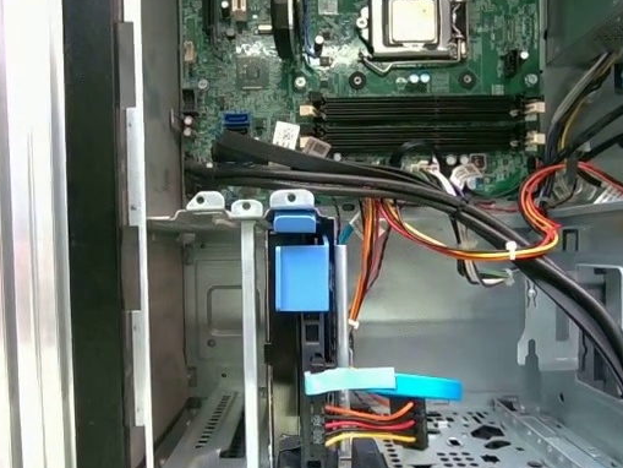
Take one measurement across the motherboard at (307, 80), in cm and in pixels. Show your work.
Actual size ~ 24.3 cm
Opposite edges: (182, 80), (540, 80)
Apparent size = 540 - 182 = 358 px
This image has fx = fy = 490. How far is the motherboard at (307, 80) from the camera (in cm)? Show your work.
Distance = focal length * actual size / apparent size = 490 * 24.3 / 358 = 33.3 cm
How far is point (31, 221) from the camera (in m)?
0.350
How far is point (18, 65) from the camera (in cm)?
34.6
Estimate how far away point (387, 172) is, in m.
0.269
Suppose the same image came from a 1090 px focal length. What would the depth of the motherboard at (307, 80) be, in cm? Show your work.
Distance = focal length * actual size / apparent size = 1090 * 24.3 / 358 = 74.0 cm
